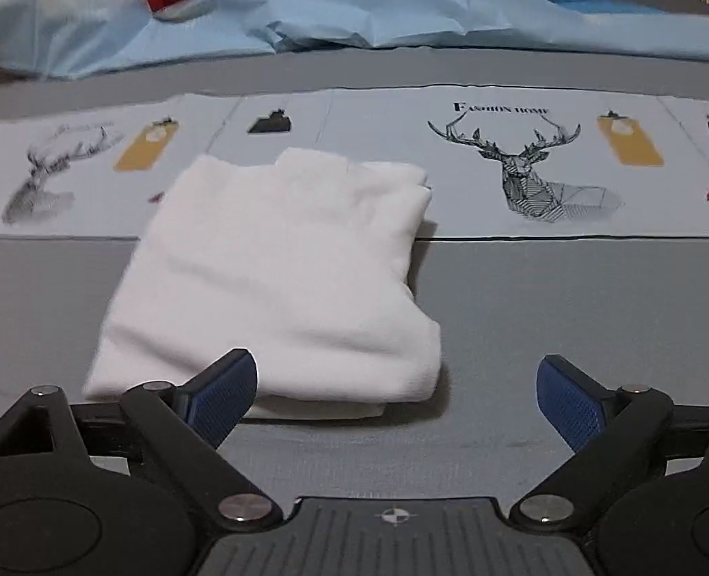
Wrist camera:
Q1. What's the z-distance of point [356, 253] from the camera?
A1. 37.1 centimeters

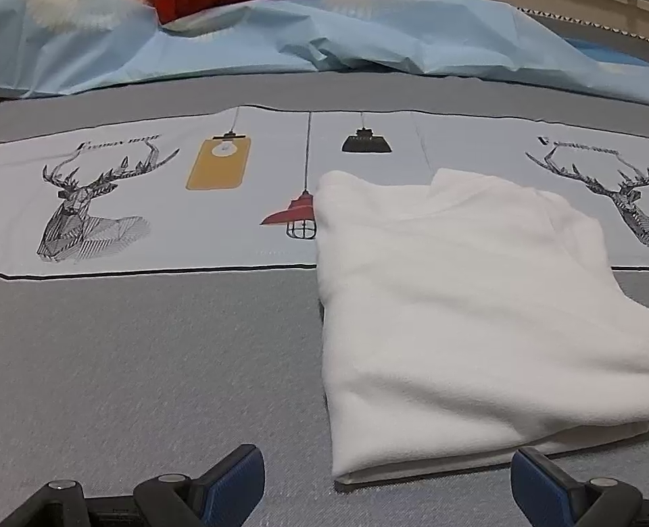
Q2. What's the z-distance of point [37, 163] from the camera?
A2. 58.8 centimeters

